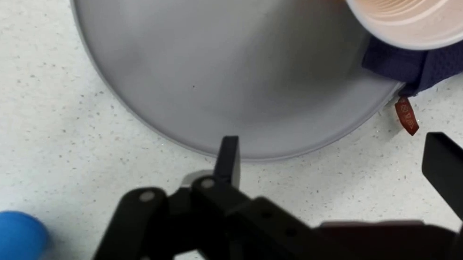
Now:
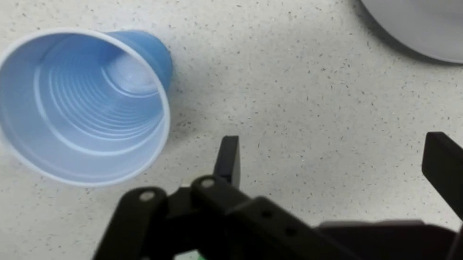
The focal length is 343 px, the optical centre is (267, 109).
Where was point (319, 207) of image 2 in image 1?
out of view
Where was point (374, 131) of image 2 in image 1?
hidden
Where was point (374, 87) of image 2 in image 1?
hidden
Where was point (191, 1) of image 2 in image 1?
[33, 177]
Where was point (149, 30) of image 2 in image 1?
[11, 208]
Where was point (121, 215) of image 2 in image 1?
on the gripper
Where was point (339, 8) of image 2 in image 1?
[163, 141]
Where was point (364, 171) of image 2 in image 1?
hidden
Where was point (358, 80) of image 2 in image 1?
hidden
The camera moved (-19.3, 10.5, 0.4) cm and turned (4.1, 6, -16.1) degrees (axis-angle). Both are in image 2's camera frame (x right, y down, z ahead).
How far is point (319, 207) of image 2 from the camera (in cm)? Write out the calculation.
Match in image 1: out of view, so can't triangulate
Estimated depth ≈ 36.8 cm
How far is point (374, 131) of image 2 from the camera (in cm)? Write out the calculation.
Match in image 1: hidden, so can't triangulate
Estimated depth ≈ 33.9 cm
